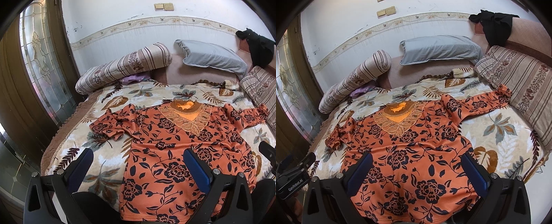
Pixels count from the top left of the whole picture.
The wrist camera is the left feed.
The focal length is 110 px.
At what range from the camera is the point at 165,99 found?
0.56 meters

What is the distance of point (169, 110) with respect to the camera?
1.588ft

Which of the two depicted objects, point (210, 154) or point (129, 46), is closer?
point (210, 154)

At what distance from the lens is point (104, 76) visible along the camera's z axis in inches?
25.34

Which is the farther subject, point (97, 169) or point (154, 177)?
point (97, 169)

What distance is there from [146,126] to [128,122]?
77mm

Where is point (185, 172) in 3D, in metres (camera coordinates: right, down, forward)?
(0.138, 0.155, 0.255)

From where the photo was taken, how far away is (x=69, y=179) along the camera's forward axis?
0.06m

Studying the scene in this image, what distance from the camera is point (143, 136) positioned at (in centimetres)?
38.7

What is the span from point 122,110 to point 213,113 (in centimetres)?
44.5

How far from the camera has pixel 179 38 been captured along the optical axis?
0.70 m

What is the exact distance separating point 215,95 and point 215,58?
0.26 m

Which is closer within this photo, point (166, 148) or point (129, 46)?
point (166, 148)

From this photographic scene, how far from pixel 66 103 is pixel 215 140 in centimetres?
119.9

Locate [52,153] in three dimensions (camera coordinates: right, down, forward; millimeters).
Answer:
(-408, 169, 366)

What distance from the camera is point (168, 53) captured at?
51.8 centimetres

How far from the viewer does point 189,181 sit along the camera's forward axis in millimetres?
230
